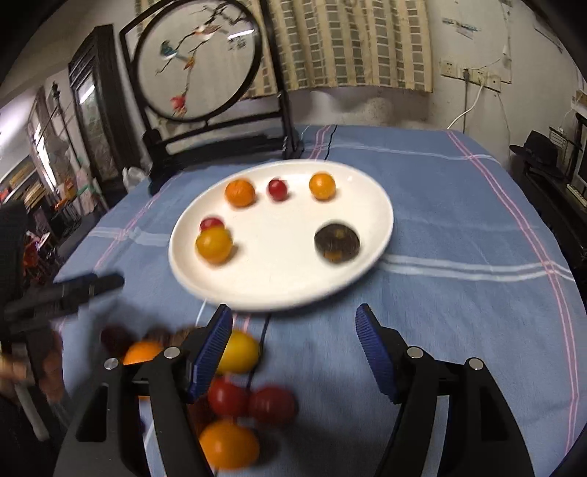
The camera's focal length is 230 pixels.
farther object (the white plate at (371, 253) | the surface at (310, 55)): the surface at (310, 55)
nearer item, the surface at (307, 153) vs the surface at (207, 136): the surface at (307, 153)
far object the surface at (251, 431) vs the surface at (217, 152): the surface at (217, 152)
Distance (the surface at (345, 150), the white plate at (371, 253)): 31.8 centimeters
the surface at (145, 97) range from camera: 33.5 centimeters
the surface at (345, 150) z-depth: 42.5 centimeters
